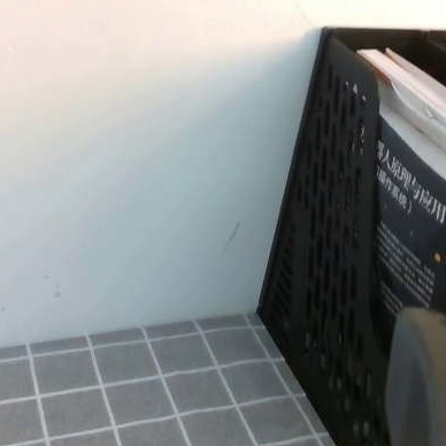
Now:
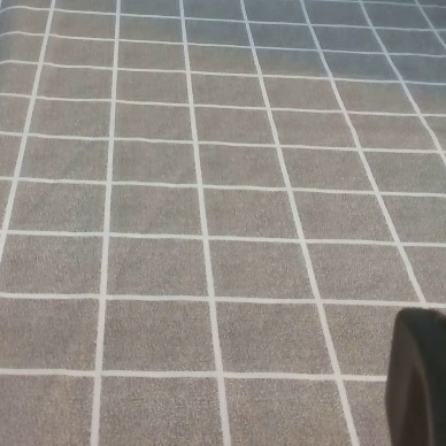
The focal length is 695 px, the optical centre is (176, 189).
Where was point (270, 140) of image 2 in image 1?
out of view
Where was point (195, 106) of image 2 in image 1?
out of view
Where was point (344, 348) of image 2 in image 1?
out of view
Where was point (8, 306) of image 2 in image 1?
out of view
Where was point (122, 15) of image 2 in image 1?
out of view
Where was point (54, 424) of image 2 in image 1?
out of view
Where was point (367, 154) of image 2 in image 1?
out of view
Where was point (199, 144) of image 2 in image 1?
out of view
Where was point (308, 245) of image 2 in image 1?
out of view
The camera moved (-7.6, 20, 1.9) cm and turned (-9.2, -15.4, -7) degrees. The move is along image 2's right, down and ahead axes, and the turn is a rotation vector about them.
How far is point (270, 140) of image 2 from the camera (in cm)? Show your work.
In image 1: out of view, so can't triangulate
Estimated depth ≈ 43.4 cm
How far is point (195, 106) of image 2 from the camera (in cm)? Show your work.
In image 1: out of view, so can't triangulate
Estimated depth ≈ 45.8 cm
